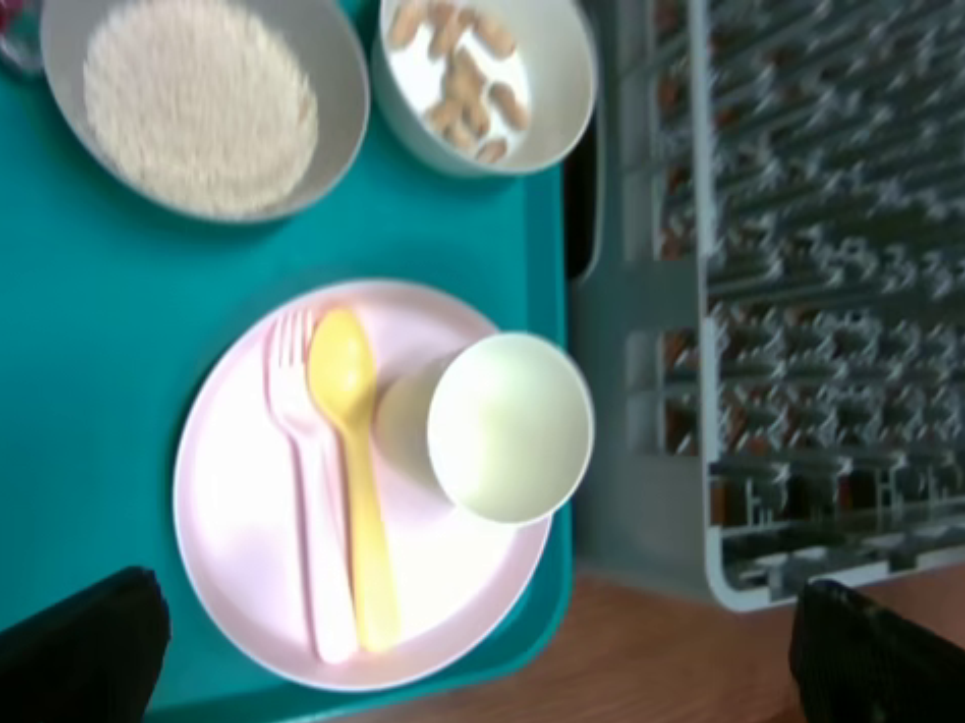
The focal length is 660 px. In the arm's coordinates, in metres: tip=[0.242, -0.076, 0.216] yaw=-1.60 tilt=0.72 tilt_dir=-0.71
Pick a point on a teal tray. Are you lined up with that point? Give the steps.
Teal tray: pixel (37, 328)
Spot straight below the gripper: (234, 477)
Offset right in the picture ≈ -0.076 m
Offset up in the picture ≈ 0.060 m
Picture right, in the arm's axes = (cos(yaw), sin(yaw)) = (cos(-1.60), sin(-1.60)) = (-0.029, -1.000)
Picture up, in the arm's axes = (-sin(yaw), cos(yaw)) = (1.000, -0.029)
Move = offset right · picture right + offset up · picture up = -0.076 · (-0.029, -1.000) + 0.060 · (1.000, -0.029) = (0.062, 0.074) m
Goal = tip + move = (0.242, -0.076) + (0.062, 0.074) = (0.304, -0.002) m
Distance to move = √(0.062² + 0.074²) = 0.097 m
Lined up (within 0.02 m)? 0.097 ≥ 0.02, so no
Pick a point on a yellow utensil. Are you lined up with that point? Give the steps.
Yellow utensil: pixel (341, 359)
Spot straight below the gripper: (234, 477)
Offset right in the picture ≈ 0.045 m
Offset up in the picture ≈ 0.053 m
Picture right, in the arm's axes = (cos(yaw), sin(yaw)) = (cos(-1.60), sin(-1.60)) = (-0.029, -1.000)
Picture up, in the arm's axes = (-sin(yaw), cos(yaw)) = (1.000, -0.029)
Move = offset right · picture right + offset up · picture up = 0.045 · (-0.029, -1.000) + 0.053 · (1.000, -0.029) = (0.052, -0.047) m
Goal = tip + move = (0.242, -0.076) + (0.052, -0.047) = (0.294, -0.123) m
Distance to move = √(0.052² + (-0.047)²) = 0.070 m
Lined up (within 0.02 m)? 0.070 ≥ 0.02, so no
